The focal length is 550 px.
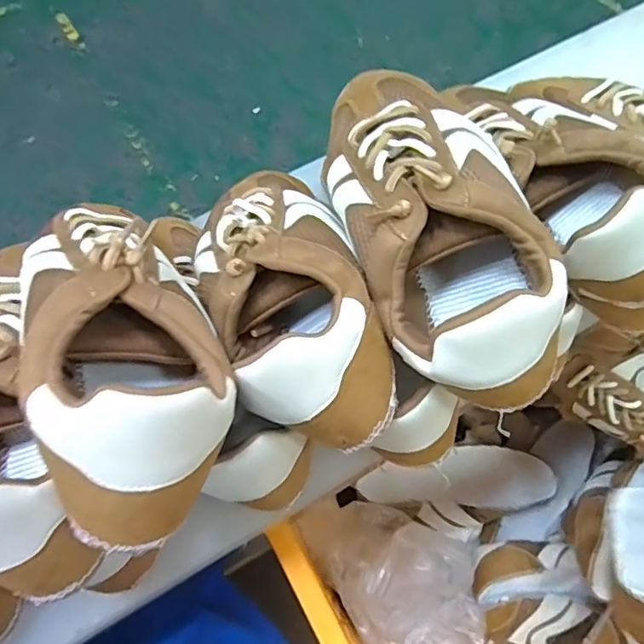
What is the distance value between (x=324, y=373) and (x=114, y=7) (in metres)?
0.604

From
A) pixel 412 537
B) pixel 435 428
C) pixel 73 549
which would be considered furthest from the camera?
pixel 412 537

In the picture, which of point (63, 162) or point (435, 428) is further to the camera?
point (63, 162)

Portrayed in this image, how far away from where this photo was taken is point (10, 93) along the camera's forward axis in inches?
23.63

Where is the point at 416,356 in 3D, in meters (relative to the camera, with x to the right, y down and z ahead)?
(0.047, 0.017, 0.277)

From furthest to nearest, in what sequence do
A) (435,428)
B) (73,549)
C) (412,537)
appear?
1. (412,537)
2. (435,428)
3. (73,549)

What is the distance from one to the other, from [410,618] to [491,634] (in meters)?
0.129

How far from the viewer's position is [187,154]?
1.826 feet

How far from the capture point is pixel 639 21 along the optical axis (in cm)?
56.5

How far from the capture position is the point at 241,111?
58.2 centimetres

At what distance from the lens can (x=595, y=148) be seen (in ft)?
1.089

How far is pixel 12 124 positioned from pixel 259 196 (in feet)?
1.216

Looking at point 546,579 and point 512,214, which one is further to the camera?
point 546,579

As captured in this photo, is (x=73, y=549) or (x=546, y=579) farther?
(x=546, y=579)

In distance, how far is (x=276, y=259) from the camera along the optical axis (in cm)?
30.0

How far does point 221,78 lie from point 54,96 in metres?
0.179

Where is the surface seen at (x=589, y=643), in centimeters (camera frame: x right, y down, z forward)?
(28.3, 33.9, 58.4)

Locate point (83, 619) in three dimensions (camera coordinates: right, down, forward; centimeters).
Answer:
(-14.6, 18.2, 33.8)

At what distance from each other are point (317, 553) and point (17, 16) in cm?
69.1

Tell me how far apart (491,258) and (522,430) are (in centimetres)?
49.6

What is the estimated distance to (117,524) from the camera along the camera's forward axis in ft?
0.752

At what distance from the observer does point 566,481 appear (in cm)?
72.2

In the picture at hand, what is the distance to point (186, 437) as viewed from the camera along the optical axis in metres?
0.222
